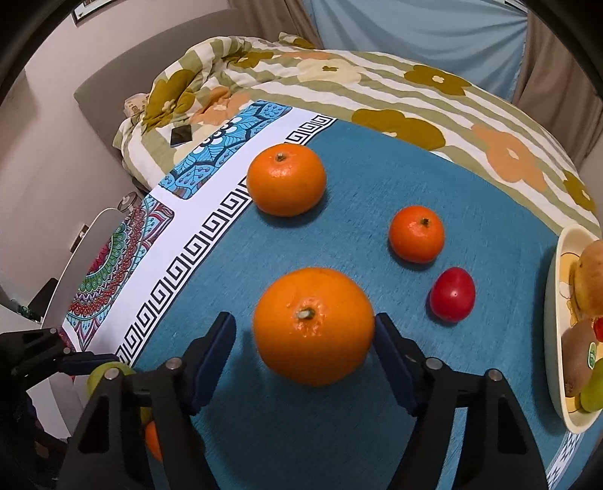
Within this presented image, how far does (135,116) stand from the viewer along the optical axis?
668 mm

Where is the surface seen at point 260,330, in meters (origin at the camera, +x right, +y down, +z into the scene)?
(-0.019, 0.034, 0.101)

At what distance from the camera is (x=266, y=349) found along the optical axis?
0.10 meters

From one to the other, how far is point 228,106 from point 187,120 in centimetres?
16.1

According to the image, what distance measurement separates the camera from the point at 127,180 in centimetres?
91.5

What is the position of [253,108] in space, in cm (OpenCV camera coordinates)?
(-6.7, -20.5, 26.5)

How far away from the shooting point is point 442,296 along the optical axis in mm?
114

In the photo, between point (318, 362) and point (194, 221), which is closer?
point (318, 362)

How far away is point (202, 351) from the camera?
3.17 inches

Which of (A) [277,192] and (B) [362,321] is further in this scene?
(A) [277,192]

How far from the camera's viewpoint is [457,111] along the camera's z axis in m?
0.50

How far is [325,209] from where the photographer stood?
174mm

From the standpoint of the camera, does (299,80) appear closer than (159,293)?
No

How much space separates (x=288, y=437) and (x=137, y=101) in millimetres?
1199

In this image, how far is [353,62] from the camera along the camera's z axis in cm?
70.3

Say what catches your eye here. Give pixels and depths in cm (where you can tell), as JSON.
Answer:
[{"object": "blue tablecloth", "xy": [377, 169], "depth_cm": 18.9}, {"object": "large orange", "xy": [313, 323], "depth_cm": 9.2}, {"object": "small mandarin", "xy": [417, 234], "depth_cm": 12.6}, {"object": "floral blanket", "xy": [377, 83], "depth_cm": 62.1}, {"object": "cream bowl", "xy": [556, 302]}, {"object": "small red fruit", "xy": [453, 294], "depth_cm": 11.0}]

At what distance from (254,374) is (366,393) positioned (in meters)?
0.07

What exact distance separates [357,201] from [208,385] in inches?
6.25
